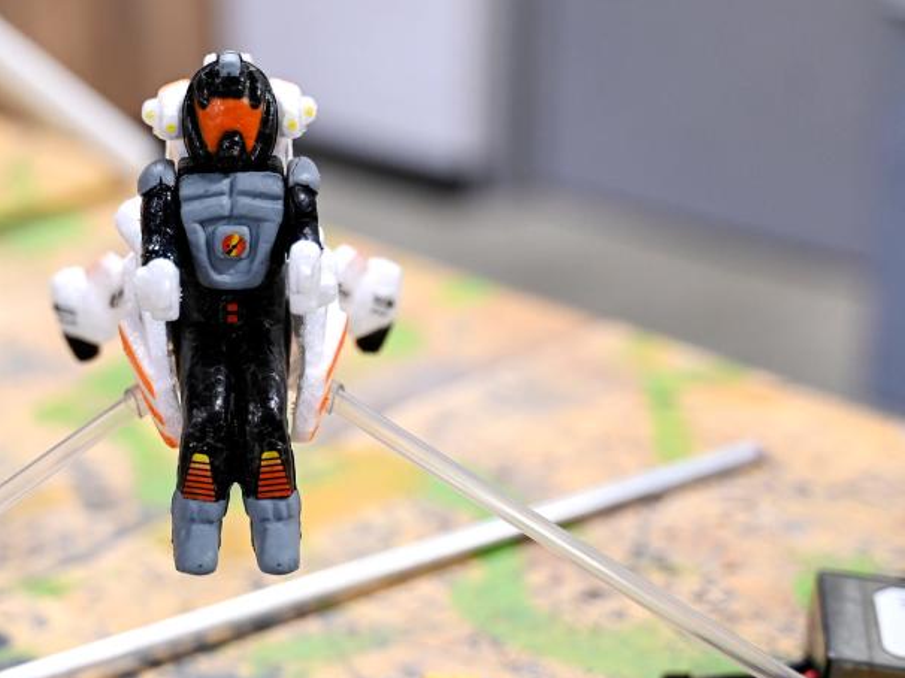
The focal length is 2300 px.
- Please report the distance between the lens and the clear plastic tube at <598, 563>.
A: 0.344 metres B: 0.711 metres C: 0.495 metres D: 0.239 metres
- C
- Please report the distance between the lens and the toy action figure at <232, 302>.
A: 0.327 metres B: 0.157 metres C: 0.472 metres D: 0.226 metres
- C
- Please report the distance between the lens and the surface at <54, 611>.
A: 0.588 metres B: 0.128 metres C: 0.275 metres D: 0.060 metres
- A
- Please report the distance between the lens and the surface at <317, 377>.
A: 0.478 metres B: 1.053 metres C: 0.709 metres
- A
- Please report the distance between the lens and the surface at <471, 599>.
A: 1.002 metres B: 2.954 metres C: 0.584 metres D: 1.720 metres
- C
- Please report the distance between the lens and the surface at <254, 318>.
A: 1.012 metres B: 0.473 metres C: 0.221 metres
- B
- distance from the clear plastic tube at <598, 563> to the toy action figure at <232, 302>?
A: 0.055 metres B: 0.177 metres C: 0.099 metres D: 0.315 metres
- C
